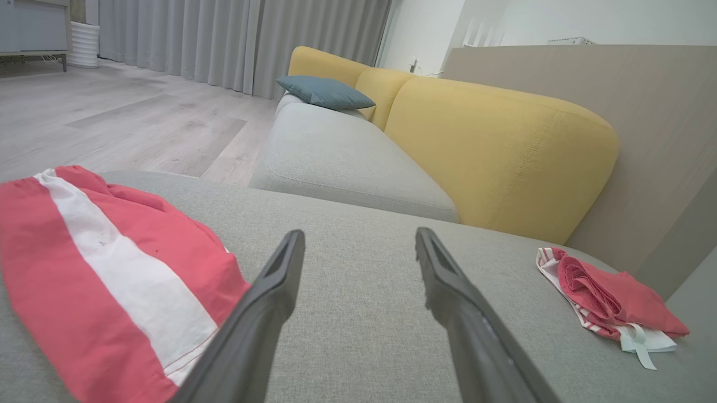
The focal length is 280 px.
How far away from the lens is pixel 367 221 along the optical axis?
1.500 feet

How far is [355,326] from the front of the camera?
0.837 feet

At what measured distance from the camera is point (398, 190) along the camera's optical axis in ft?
2.416

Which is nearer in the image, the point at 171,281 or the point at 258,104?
the point at 171,281

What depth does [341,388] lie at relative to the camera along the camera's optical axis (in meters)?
0.205

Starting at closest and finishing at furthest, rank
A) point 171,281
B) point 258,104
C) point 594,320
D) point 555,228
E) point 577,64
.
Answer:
point 171,281 < point 594,320 < point 555,228 < point 577,64 < point 258,104

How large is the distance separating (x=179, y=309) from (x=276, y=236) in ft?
0.531

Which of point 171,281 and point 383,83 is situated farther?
point 383,83

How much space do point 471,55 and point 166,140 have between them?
172.2cm

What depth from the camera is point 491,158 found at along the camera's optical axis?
776mm

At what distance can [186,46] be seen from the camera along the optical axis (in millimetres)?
3202

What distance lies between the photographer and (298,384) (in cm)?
19.9

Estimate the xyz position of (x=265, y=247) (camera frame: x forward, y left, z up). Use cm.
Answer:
(32.2, 10.7, -5.3)

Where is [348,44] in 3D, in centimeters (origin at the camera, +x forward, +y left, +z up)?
(351.1, 12.9, 193.7)

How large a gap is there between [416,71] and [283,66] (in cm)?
195.6

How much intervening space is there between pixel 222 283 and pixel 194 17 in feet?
13.044

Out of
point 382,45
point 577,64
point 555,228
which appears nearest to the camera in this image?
point 555,228

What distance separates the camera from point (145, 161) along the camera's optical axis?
1.229 metres

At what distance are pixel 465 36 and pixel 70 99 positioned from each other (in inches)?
97.57

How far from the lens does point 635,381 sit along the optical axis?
0.291 m

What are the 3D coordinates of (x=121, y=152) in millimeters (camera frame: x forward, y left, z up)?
(1231, 1057, 220)

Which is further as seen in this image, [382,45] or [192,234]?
[382,45]

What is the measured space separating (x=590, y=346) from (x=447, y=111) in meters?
0.894
